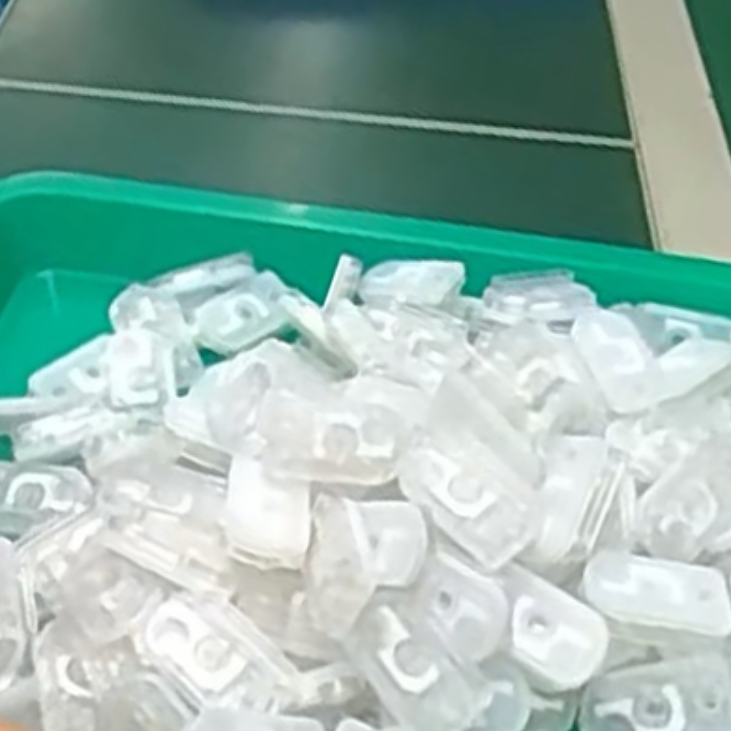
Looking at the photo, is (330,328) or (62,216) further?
(62,216)

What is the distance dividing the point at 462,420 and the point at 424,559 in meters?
0.043

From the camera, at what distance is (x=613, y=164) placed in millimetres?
597

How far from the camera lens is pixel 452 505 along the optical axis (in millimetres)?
340

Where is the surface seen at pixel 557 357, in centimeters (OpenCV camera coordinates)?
(5.7, -0.3, 40.3)

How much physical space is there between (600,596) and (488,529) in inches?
1.39

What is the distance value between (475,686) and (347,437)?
0.069 meters

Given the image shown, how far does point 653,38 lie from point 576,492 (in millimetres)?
388

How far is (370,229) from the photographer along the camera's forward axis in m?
0.467

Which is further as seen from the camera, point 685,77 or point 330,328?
point 685,77

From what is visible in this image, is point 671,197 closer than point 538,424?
No

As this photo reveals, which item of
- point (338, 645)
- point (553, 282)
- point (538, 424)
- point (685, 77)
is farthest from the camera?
point (685, 77)

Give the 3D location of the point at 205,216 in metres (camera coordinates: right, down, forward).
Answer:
(-0.056, -0.052, 0.466)

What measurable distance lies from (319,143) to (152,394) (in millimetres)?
219

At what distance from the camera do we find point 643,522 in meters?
0.365

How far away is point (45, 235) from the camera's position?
18.40 inches

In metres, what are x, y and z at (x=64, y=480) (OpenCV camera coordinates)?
(-0.088, 0.034, 0.389)

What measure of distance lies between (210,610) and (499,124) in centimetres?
32.6

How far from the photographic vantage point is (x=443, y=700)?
32.0 centimetres

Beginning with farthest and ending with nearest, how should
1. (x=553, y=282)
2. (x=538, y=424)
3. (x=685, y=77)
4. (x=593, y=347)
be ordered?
(x=685, y=77) > (x=553, y=282) > (x=593, y=347) > (x=538, y=424)

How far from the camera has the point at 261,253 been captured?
47.1cm

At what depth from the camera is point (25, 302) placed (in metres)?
0.478

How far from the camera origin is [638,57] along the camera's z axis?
66.7 cm
